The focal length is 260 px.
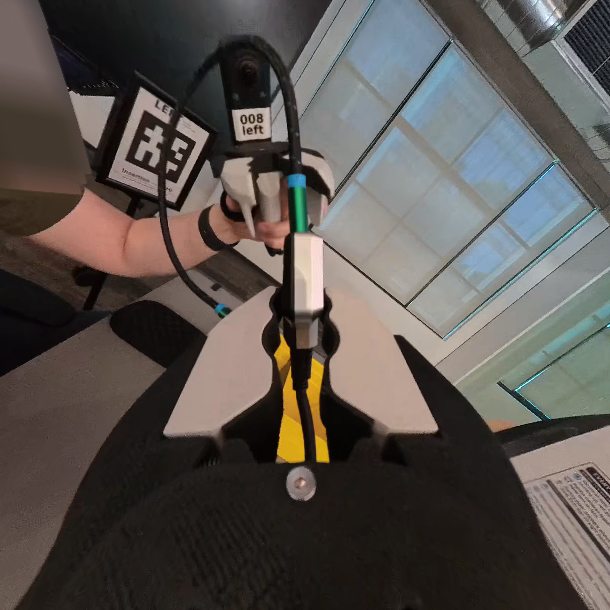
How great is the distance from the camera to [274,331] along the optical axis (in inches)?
4.00

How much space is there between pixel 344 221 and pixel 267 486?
302.5 cm

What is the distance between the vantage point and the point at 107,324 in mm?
465

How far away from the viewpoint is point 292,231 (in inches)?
4.80

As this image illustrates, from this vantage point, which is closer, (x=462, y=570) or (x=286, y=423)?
(x=462, y=570)

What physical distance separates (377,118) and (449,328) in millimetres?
2578

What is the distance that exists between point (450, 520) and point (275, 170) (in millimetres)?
286

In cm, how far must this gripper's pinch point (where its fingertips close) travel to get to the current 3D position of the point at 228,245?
27.3

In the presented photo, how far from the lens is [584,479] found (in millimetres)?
308

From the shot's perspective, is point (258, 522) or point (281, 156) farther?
point (281, 156)

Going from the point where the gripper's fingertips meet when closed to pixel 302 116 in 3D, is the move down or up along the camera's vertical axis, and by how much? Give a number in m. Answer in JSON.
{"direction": "up", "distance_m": 1.835}

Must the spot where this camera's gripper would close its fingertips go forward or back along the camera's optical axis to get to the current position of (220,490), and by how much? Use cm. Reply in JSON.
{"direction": "back", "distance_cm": 9.6}

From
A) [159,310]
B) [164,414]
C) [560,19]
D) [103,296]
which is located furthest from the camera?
[560,19]

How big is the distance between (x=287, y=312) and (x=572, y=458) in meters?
0.453

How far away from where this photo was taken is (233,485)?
5.0 centimetres

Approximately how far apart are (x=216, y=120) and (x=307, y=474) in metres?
1.558

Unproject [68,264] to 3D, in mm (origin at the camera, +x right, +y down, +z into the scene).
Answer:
(-1289, -220, 1393)

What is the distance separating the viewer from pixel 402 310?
320.4 centimetres

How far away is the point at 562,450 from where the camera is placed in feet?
1.113

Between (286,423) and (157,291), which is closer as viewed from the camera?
(286,423)

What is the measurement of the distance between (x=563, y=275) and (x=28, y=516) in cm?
402.5

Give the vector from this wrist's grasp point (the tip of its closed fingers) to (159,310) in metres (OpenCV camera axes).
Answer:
(-0.307, 0.019, 0.398)

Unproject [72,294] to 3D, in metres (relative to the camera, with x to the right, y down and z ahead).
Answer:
(-1.171, -0.054, 1.291)

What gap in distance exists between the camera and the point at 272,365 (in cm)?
8.2

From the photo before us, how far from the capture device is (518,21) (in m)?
1.637

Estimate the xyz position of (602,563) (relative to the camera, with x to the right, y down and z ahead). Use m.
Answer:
(0.297, 0.258, 0.256)

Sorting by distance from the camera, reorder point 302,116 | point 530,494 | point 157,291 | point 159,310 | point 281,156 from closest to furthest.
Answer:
1. point 281,156
2. point 530,494
3. point 159,310
4. point 157,291
5. point 302,116
